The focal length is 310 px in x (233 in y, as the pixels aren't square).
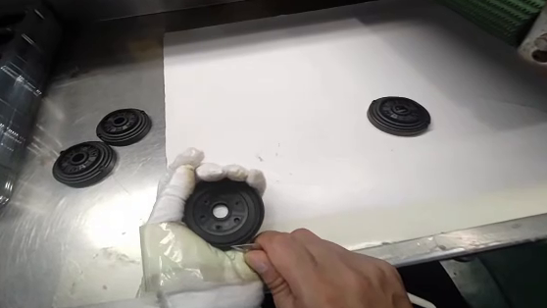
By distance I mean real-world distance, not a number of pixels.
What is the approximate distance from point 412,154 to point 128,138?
0.310 m

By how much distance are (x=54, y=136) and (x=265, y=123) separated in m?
0.301

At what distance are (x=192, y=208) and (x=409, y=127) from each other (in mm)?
247

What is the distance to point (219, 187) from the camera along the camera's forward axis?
0.920 ft

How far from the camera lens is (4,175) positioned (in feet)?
1.053

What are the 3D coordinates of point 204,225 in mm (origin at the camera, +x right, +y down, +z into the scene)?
(-54, 68, 267)

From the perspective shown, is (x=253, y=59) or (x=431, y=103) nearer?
(x=431, y=103)

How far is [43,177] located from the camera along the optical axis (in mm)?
343

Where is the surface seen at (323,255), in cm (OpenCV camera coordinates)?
(3.0, 8.0, 24.4)

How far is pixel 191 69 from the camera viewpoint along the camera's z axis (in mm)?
422

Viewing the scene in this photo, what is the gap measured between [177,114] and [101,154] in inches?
3.98

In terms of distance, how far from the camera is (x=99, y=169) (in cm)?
32.8

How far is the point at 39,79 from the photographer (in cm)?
39.3

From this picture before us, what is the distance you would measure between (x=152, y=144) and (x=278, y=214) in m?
0.167

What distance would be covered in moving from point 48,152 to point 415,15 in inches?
24.37

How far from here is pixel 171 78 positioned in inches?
16.30

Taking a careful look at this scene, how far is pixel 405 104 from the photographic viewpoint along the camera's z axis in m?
0.363

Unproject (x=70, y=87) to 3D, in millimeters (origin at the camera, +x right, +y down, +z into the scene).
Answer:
(-304, -121, 418)

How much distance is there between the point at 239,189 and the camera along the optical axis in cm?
28.1
